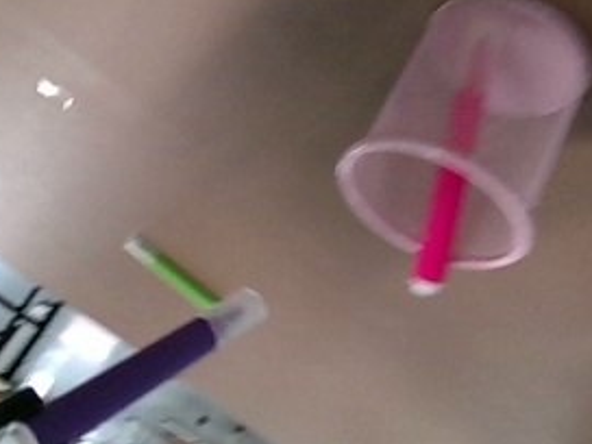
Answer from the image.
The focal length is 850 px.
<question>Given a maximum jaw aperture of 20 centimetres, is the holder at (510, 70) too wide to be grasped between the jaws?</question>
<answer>nope</answer>
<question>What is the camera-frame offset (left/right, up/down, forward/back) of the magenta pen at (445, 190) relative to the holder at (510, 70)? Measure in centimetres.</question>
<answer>3.0 centimetres left; 5.3 centimetres down; 0.3 centimetres back</answer>
